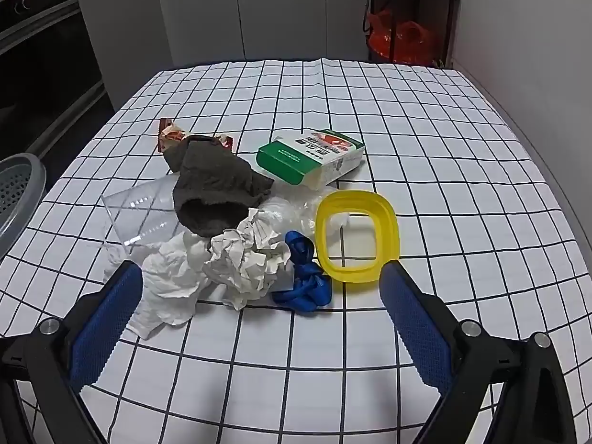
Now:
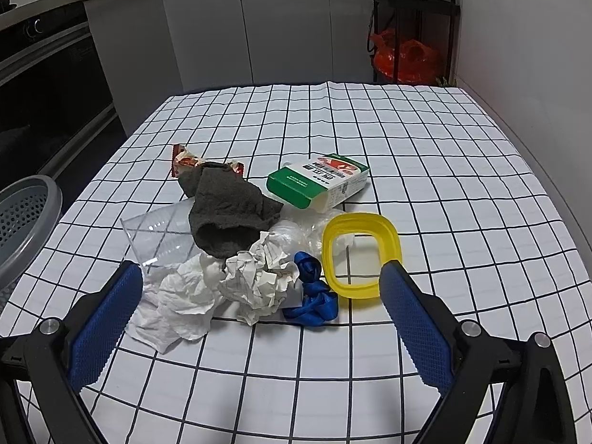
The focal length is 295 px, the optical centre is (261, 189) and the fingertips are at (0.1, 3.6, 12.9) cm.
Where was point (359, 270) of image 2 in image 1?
[354, 251]
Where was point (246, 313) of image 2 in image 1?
[233, 297]
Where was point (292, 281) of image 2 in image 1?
[283, 262]
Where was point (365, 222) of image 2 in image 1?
[361, 201]
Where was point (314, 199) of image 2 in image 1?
[307, 174]
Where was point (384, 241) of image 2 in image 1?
[381, 222]
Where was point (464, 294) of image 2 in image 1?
[464, 280]
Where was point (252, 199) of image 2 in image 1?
[241, 175]
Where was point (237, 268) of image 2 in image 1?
[222, 247]
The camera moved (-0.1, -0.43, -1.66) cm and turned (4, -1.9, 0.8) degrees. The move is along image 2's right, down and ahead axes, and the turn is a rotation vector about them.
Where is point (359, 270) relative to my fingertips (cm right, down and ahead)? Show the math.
Match in image 1: (354, 251)
Lens distortion: small
Without the rotation = (354, 251) rotated by (-4, 1.9, -0.8) degrees = (368, 272)
Shift in x = 368 - 359 = 9 px, too small to triangulate
Estimated depth ≈ 24.8 cm
Right of the camera ≈ 8.8 cm
Down from the camera ≈ 7.2 cm
From the fingertips = (right, down, depth) - fingertips = (8.8, 7.2, 24.8) - (0.1, 3.6, 12.9) = (8.7, 3.6, 11.9) cm
Is that point where the fingertips would close? no
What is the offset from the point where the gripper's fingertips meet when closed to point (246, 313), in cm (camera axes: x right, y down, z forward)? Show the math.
Match in image 1: (233, 297)
Lens distortion: small
Without the rotation = (233, 297) rotated by (-4, 1.9, -0.8) degrees = (244, 321)
Shift in y = 321 - 313 = 8 px, too small to triangulate
Estimated depth ≈ 20.4 cm
Right of the camera ≈ -1.1 cm
Down from the camera ≈ 9.1 cm
From the fingertips = (right, down, depth) - fingertips = (-1.1, 9.1, 20.4) - (0.1, 3.6, 12.9) = (-1.2, 5.5, 7.5) cm
Is that point where the fingertips would close? no
